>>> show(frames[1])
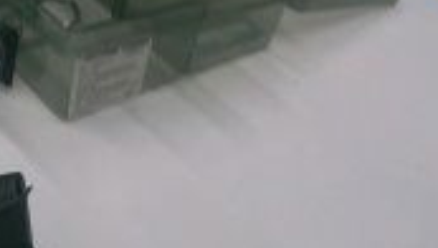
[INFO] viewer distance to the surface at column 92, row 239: 17.6 cm.
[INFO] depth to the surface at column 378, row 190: 23.2 cm.
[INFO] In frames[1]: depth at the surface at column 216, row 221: 19.5 cm.
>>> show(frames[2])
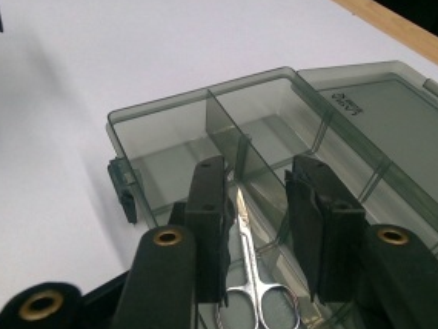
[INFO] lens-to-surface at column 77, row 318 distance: 5.7 cm.
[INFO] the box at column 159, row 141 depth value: 22.5 cm.
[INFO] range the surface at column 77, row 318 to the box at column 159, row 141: 17.3 cm.
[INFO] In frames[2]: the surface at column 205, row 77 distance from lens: 29.0 cm.
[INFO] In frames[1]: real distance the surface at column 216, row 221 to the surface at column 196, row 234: 1.0 cm.
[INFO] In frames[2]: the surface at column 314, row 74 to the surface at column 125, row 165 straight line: 16.5 cm.
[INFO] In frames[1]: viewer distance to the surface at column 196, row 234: 18.8 cm.
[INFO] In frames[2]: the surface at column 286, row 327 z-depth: 16.0 cm.
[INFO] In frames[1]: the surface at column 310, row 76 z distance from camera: 28.3 cm.
